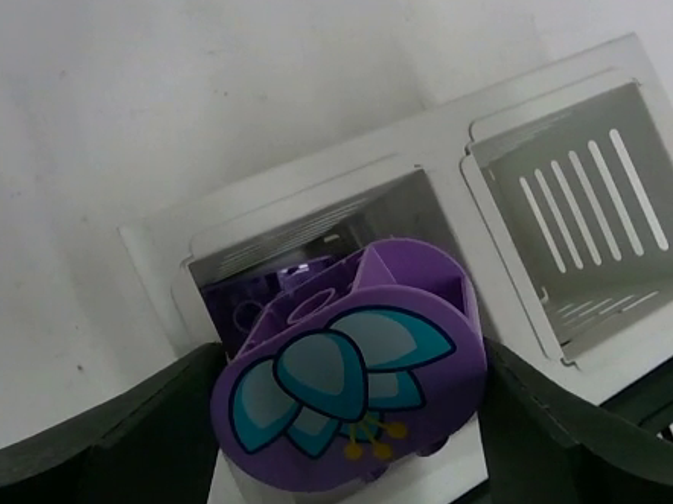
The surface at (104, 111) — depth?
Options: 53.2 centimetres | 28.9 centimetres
28.9 centimetres
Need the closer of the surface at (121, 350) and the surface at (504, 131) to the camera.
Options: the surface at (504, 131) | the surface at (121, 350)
the surface at (504, 131)
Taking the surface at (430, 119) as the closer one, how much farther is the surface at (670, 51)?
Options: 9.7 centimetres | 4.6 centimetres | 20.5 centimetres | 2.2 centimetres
20.5 centimetres
